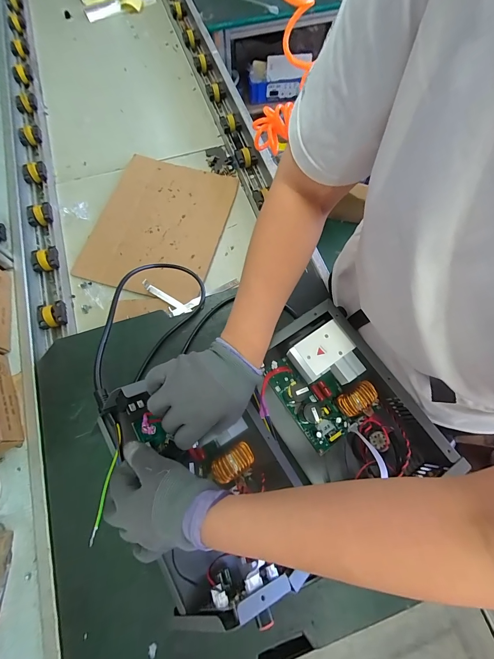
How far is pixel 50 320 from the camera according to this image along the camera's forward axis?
639 millimetres

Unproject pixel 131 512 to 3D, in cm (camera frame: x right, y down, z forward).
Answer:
(-11.4, 18.1, 29.4)

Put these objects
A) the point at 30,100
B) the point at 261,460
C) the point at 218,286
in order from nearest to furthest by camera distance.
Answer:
the point at 261,460 < the point at 218,286 < the point at 30,100

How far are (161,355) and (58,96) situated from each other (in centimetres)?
87.7

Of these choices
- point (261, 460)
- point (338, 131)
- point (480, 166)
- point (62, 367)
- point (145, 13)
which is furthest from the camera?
point (145, 13)

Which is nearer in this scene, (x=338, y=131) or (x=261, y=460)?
(x=338, y=131)

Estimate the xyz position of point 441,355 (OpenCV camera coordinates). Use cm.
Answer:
(17.9, 2.4, 27.3)

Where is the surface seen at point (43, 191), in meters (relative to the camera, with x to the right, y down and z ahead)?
(-0.548, -0.370, 0.797)

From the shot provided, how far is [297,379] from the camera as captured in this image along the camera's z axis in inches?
18.65

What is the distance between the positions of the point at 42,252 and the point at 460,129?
0.786 meters

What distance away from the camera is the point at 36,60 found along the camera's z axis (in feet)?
3.165

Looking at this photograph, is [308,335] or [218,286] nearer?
[308,335]

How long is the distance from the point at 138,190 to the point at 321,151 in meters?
0.691

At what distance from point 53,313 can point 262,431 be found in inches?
20.86

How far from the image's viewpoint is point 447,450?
0.377 m

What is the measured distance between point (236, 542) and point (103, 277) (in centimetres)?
65.8

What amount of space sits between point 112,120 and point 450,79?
1.059 m

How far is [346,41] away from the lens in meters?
0.214

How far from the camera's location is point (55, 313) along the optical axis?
25.43 inches

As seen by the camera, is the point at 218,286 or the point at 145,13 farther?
the point at 145,13

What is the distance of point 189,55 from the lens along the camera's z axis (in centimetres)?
102.0

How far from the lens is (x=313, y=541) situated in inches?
9.09

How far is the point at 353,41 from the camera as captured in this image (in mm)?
207
